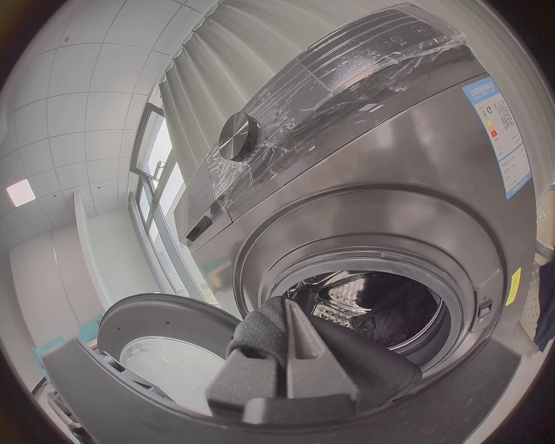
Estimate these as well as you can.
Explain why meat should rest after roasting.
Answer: Resting lets the juices settle back into the meat so it stays moist when cut.
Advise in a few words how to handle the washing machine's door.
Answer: Swing it gently on its hinge.
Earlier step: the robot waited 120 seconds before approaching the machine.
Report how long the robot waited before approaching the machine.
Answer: 120 seconds
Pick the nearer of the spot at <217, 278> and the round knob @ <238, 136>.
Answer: the round knob @ <238, 136>
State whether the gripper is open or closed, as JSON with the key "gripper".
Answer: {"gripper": "closed"}
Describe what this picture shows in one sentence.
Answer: A fisheye view shows a dark front-loading washing machine with its round door open, a gripper in front of it, and a curtain and windows behind.
